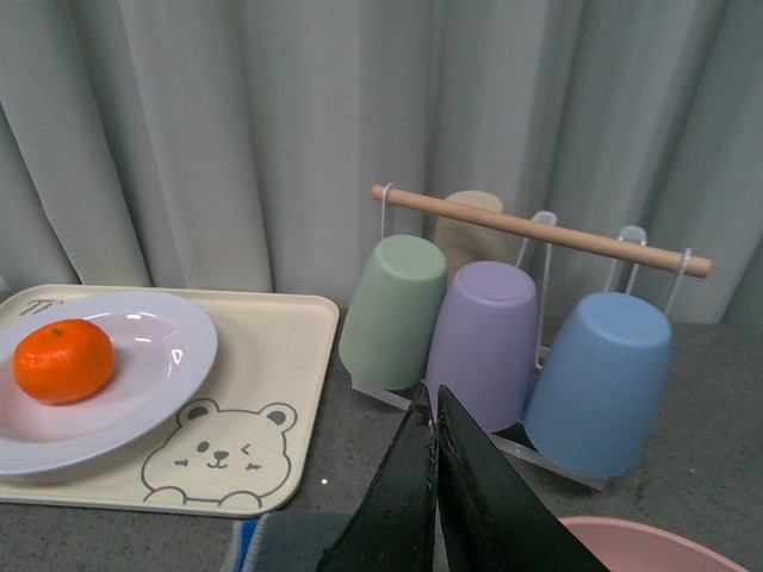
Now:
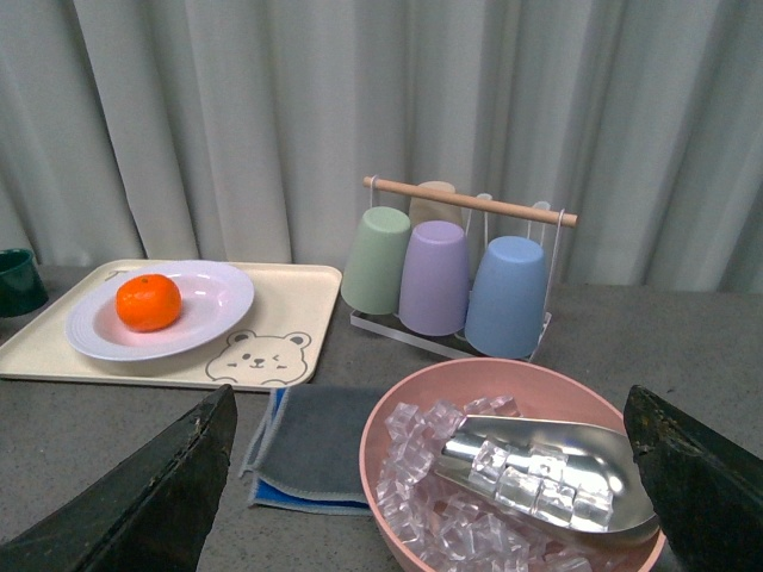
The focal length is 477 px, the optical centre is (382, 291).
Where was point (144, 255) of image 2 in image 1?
[76, 278]
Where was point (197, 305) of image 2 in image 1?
[138, 357]
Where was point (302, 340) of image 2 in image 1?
[284, 417]
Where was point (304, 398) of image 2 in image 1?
[285, 543]
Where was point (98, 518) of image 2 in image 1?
on the gripper
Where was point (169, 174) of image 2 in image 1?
[100, 174]
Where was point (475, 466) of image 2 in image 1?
out of view
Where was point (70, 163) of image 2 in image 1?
out of view
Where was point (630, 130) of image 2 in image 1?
[740, 121]
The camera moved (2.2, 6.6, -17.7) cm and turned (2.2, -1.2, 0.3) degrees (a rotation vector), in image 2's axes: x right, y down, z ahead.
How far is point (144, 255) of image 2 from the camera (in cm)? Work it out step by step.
In image 1: (76, 278)
Lens distortion: small
Corrected for the turn = (76, 278) rotated by (-2.2, 1.2, -0.3) degrees = (90, 298)
Shift in x = 90 - 144 = -54 px
Pixels from centre = 90 - 382 = -292 px
Depth = (focal length · move right - pixels from centre · move ahead) / shift = (477 · 2.2 - (-292) · (-17.7)) / (-54) = (1049.4 - 5168.4) / (-54) = -4119 / (-54) = 76.3 cm
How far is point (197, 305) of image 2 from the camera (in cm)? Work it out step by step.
In image 1: (138, 357)
Lens distortion: small
Corrected for the turn = (138, 357) rotated by (-2.2, 1.2, -0.3) degrees = (149, 376)
Shift in y = 376 - 305 = 71 px
Pixels from centre = 376 - 291 = 85 px
Depth = (focal length · move down - pixels from centre · move ahead) / shift = (477 · 6.6 - 85 · (-17.7)) / 71 = (3148.2 - (-1504.5)) / 71 = 4652.7 / 71 = 65.5 cm
